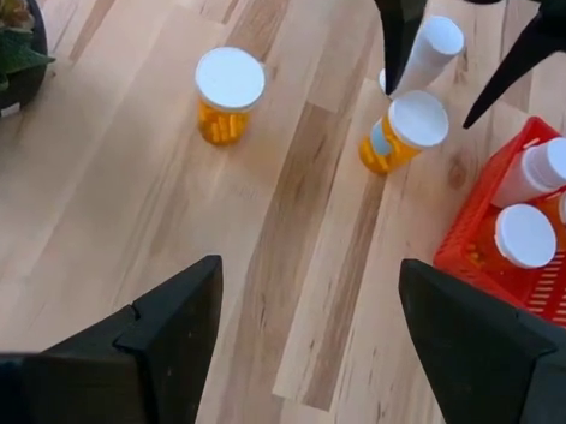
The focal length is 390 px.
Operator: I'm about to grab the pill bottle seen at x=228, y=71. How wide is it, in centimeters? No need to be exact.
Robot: I'd estimate 4 cm.
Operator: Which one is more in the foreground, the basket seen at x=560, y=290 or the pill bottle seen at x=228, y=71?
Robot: I'd say the pill bottle.
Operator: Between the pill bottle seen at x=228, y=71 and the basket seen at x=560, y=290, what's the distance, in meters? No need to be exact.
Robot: Roughly 0.31 m in a straight line.
